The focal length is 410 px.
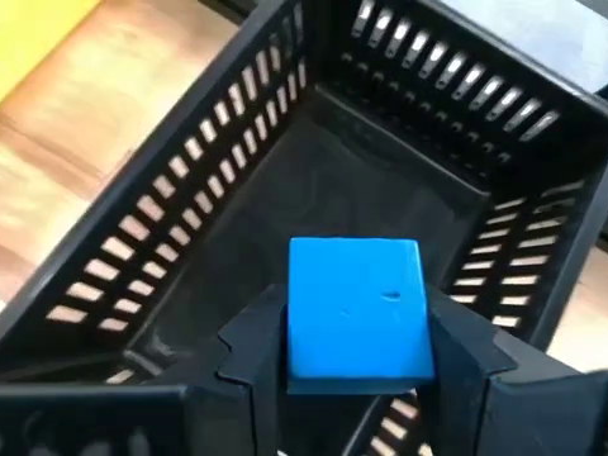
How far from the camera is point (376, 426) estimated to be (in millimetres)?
141

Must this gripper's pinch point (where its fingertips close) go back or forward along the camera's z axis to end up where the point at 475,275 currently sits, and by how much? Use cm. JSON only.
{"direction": "forward", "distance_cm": 3.5}

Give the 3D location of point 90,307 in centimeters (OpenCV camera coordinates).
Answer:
(-5.8, 2.1, 11.1)

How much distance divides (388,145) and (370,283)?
3.75 inches

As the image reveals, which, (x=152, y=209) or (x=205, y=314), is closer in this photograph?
(x=152, y=209)

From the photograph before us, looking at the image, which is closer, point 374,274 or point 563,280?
point 374,274

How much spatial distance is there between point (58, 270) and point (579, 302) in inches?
7.18

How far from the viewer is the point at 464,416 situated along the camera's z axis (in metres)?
0.07

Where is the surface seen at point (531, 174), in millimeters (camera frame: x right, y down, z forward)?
(81, -19, 145)

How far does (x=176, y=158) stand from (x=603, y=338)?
17.4 centimetres

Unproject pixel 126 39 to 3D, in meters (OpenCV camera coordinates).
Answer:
(-0.074, -0.078, 0.170)

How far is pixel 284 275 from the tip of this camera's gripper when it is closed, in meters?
0.05

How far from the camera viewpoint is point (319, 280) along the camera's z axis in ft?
0.28

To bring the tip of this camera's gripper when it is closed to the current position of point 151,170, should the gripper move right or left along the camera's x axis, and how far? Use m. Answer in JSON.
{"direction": "left", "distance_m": 0.050}

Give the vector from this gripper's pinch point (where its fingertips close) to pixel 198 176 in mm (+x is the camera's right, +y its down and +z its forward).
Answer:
(-43, -35, 17)

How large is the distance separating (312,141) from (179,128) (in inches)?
2.66

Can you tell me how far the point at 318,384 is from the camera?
0.267 feet

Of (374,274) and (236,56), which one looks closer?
(374,274)

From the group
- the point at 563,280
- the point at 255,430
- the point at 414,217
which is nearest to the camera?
the point at 255,430

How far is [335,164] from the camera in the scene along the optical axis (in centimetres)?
16.2

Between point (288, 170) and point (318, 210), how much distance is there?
2.0 centimetres

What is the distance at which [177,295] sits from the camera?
0.478 ft

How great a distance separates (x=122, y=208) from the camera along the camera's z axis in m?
0.10

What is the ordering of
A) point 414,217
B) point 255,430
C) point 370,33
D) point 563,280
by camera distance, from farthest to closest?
point 414,217 → point 370,33 → point 563,280 → point 255,430

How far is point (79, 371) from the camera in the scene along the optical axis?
0.376 feet

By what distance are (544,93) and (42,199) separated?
17.5cm

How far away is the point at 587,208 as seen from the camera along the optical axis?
0.12 metres
